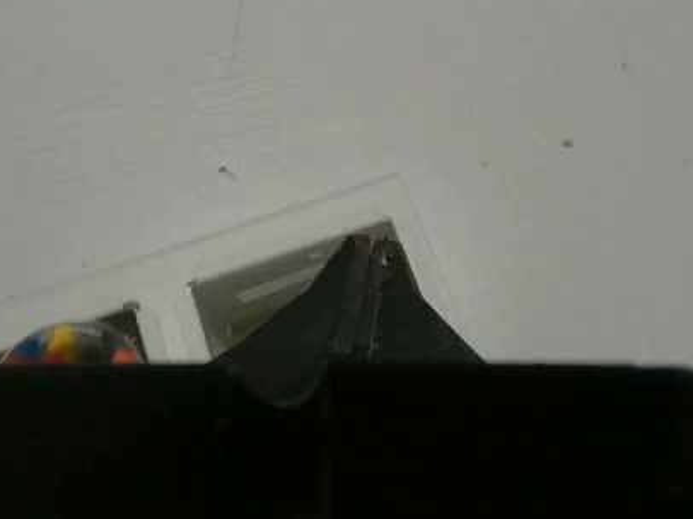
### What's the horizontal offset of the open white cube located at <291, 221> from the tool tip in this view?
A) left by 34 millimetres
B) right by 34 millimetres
A

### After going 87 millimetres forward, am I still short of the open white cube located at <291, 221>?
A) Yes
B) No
B

